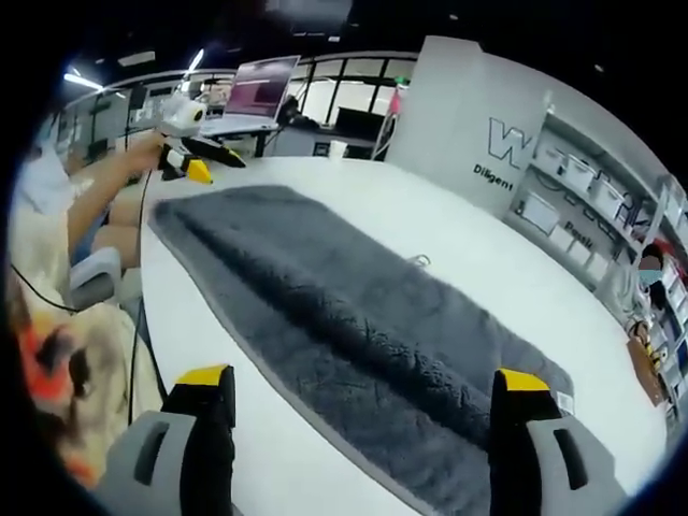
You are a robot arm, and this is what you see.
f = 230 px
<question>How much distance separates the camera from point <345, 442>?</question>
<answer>~0.13 m</answer>
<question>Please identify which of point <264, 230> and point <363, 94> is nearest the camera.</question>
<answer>Point <264, 230></answer>
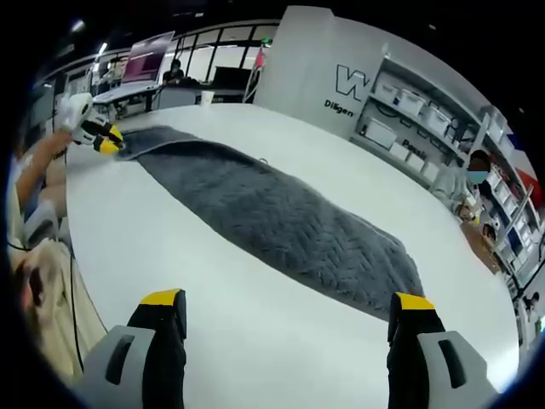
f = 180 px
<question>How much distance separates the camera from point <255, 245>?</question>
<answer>~0.21 m</answer>
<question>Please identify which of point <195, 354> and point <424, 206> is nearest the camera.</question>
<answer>Point <195, 354></answer>
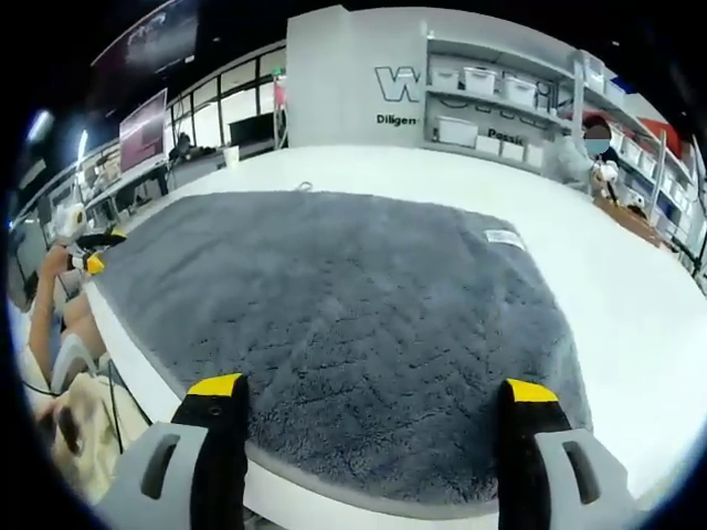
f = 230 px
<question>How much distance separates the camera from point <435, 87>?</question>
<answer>~1.50 m</answer>
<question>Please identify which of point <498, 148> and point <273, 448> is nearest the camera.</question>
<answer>Point <273, 448></answer>
